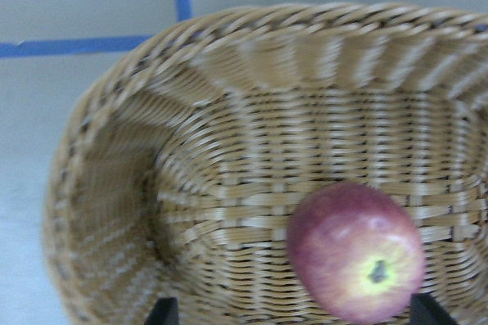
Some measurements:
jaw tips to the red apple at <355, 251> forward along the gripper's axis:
4 cm.
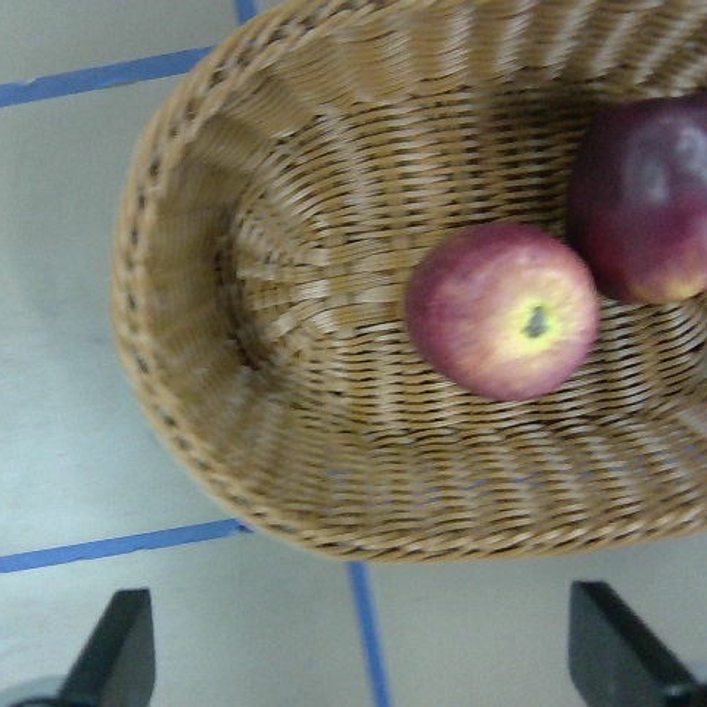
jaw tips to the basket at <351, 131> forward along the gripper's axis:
17 cm.
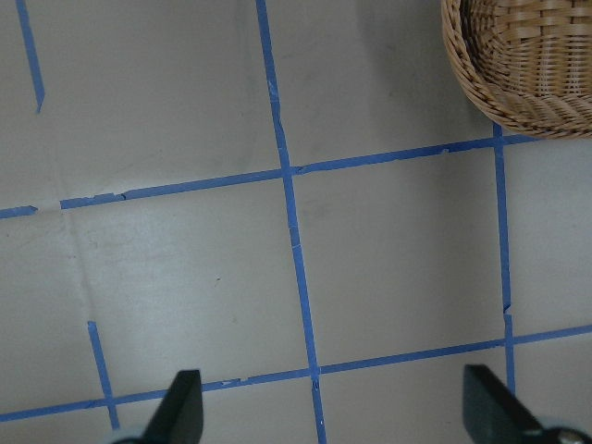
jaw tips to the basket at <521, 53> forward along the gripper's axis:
31 cm.
